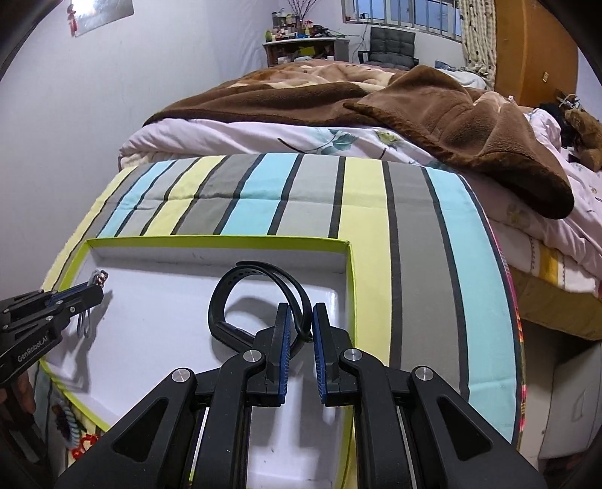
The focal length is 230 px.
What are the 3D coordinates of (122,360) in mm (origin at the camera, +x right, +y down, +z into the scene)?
(-140, 86, 128)

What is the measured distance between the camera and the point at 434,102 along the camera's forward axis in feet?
1.209

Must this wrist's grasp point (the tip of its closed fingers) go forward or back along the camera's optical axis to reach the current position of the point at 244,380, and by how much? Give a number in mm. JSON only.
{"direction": "back", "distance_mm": 68}

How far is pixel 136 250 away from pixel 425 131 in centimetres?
49.3

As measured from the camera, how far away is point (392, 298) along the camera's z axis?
15.0 cm

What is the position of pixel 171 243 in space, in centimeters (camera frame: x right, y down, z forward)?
(-10.1, -0.8, 16.4)

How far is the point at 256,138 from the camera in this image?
40.7 centimetres

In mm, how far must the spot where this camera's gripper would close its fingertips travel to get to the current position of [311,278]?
37

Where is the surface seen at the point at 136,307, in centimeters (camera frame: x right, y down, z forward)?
(-13.9, 4.7, 15.7)

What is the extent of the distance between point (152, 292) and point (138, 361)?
2.41 inches

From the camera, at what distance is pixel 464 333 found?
0.405 feet

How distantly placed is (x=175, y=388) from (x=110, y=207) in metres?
0.344

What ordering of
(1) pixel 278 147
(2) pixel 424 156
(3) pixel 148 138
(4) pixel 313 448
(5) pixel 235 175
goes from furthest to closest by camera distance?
1. (3) pixel 148 138
2. (1) pixel 278 147
3. (2) pixel 424 156
4. (5) pixel 235 175
5. (4) pixel 313 448

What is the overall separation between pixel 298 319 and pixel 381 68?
161.3cm

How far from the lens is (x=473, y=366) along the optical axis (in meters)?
0.107

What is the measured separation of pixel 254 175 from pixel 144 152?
19.34 inches

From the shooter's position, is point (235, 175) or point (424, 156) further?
point (424, 156)

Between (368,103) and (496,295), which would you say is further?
(368,103)

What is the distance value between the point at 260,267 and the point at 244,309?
35mm

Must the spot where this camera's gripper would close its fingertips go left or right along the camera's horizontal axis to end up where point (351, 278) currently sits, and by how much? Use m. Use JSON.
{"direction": "right", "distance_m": 0.028}

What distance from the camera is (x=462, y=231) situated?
0.175 metres

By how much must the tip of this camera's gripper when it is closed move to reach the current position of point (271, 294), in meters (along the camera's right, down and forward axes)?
(-0.021, -0.008, 0.029)

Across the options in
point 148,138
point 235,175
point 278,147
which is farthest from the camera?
point 148,138

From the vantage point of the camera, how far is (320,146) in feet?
1.230

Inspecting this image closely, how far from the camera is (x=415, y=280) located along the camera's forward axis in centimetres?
15.6

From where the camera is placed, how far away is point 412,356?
12.3 centimetres

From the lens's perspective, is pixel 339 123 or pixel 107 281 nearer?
pixel 107 281
